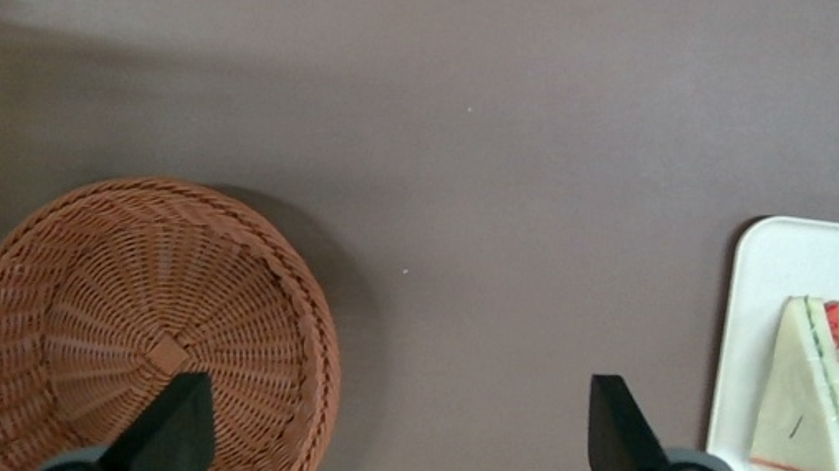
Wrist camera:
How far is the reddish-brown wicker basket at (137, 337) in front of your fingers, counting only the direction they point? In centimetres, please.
Estimated 33.6 cm.
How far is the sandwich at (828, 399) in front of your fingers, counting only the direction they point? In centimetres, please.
Estimated 26.2 cm.
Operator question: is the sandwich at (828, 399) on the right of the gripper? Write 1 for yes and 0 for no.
1
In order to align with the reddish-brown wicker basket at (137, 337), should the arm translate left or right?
Pretty sure it's left.
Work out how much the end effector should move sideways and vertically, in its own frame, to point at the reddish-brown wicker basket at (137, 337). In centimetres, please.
You'd move 24.1 cm left and 13.3 cm down.
